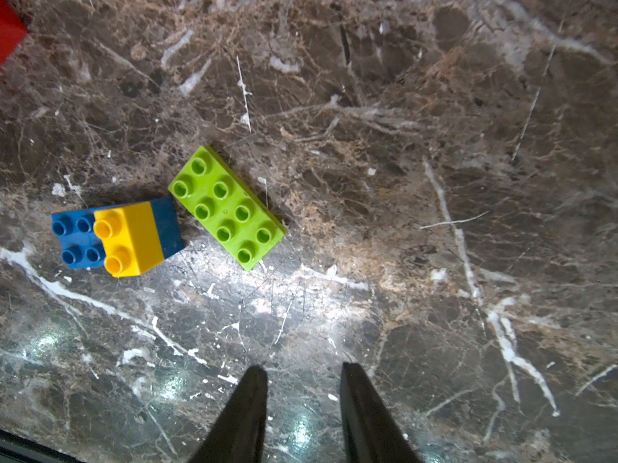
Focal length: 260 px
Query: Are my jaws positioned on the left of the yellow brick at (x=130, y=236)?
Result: no
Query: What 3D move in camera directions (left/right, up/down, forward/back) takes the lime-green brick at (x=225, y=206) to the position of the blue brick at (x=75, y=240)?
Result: 0.088 metres left / 0.018 metres down / 0.004 metres forward
